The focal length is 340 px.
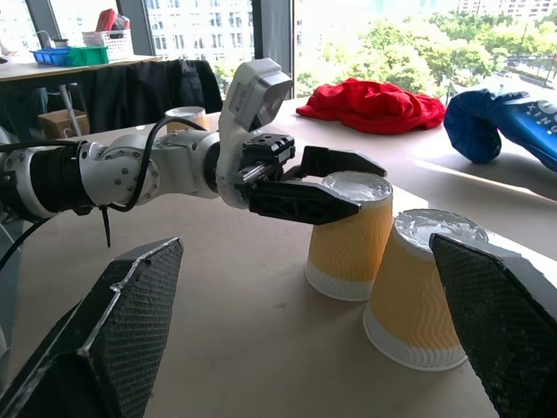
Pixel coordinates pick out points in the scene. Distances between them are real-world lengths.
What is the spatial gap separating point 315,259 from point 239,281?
0.224 feet

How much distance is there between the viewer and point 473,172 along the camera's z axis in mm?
459

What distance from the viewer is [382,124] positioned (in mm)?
599

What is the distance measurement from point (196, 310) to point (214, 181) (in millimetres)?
105

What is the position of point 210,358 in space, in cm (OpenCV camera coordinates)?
(-4.1, 9.9, 23.4)

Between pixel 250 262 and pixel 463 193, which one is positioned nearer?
pixel 250 262

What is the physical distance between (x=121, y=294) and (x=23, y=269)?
12.92 inches

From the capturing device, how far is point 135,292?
0.072 meters

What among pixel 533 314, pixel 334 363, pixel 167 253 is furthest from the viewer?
pixel 334 363

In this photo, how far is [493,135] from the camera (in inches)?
18.10

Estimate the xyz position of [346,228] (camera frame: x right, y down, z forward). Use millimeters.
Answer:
(53, 13, 248)

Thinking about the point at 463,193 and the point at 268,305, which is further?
the point at 463,193

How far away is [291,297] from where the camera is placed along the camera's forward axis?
0.917 feet

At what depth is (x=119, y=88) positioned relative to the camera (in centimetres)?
101.1

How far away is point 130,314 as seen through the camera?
0.228 feet

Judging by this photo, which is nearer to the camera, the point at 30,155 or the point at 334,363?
the point at 334,363

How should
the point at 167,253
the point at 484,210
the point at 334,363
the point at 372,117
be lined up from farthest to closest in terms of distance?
1. the point at 372,117
2. the point at 484,210
3. the point at 334,363
4. the point at 167,253

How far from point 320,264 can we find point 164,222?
0.193 m

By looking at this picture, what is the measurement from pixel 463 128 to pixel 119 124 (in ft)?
3.018

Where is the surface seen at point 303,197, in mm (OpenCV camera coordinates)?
(21, -9, 235)

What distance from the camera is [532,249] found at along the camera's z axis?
31.5 centimetres

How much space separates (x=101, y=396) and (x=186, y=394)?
0.567 ft

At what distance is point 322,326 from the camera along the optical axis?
252 millimetres
